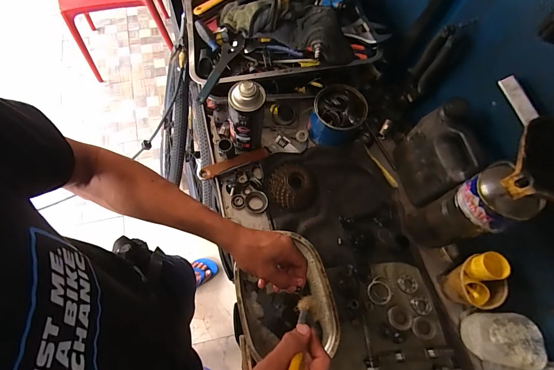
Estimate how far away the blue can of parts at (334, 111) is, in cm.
63.4
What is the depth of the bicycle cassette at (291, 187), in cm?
60.9
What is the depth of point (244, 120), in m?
0.555
